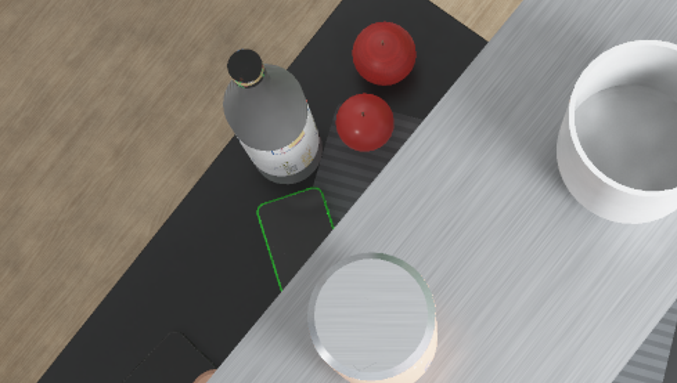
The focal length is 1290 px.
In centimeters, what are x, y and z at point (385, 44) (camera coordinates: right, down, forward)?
(4.9, -15.2, 134.2)

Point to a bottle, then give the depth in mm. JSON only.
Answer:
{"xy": [272, 118], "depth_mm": 1178}

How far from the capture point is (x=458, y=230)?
78.8 cm

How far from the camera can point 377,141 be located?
1.343m

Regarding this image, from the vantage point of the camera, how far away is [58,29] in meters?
2.424

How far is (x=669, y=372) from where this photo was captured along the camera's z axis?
1.311m

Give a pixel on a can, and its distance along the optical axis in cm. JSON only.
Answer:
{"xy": [374, 321], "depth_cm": 65.9}

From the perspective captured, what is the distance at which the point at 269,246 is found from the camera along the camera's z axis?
53.66 inches

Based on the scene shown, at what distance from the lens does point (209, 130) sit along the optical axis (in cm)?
236.0

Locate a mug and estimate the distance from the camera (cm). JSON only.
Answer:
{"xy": [647, 129], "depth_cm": 78.8}

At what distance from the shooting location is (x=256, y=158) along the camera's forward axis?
1.285 meters

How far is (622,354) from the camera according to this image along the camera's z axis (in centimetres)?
76.5

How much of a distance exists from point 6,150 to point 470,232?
1740 mm

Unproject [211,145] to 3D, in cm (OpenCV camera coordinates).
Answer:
(-23.0, -8.3, 235.4)
